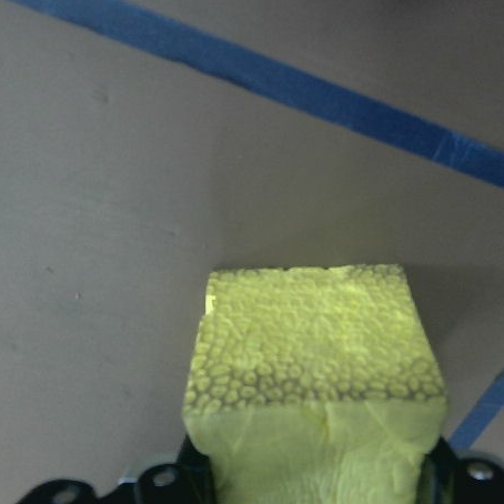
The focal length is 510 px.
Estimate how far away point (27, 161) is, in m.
0.15
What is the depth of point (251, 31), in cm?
13.0
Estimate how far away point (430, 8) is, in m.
0.13
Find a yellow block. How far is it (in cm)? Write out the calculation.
Pixel: (318, 399)
Endpoints: (188, 384), (443, 384)
Size in pixels = 443 - 188 = 255 px
Real size ≈ 5.8 cm
Depth = focal length * real size / size in pixels = 510 * 5.8 / 255 = 11.6 cm
